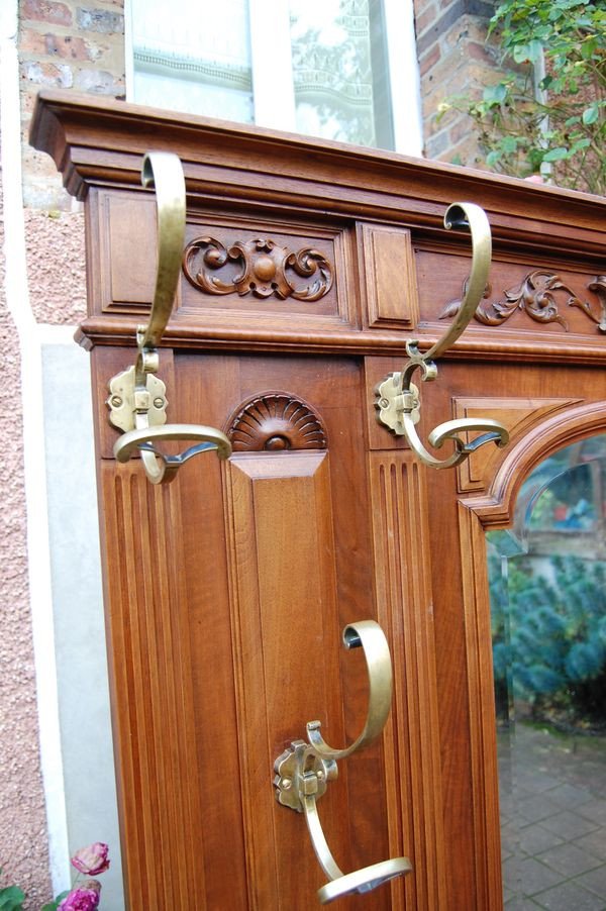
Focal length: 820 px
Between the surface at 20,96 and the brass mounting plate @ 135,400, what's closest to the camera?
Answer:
The brass mounting plate @ 135,400 sits closer.
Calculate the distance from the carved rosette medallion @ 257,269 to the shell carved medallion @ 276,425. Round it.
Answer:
Looks like 18 cm.
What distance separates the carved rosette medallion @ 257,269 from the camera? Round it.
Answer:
That's 95 cm.
